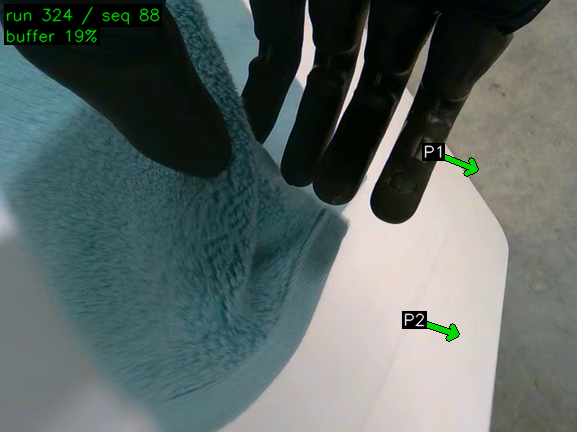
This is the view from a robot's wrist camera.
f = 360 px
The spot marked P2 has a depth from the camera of 0.341 m.
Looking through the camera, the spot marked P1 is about 0.611 m away.
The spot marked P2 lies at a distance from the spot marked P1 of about 0.370 m.
